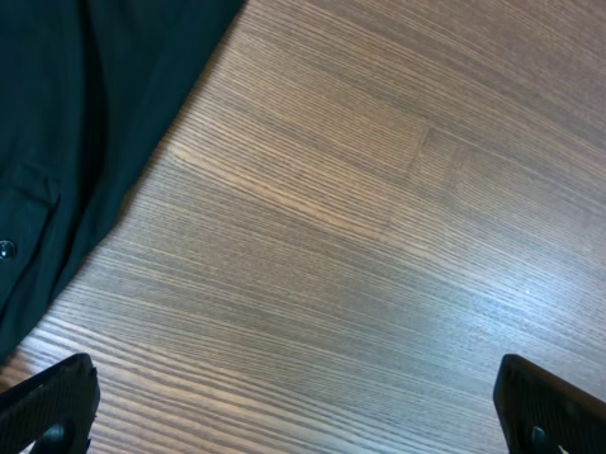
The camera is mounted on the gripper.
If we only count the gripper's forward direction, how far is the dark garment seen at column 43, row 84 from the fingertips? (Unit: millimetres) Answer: 179 mm from the fingertips.
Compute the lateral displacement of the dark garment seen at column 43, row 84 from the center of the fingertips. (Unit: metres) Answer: It's 0.149 m left.
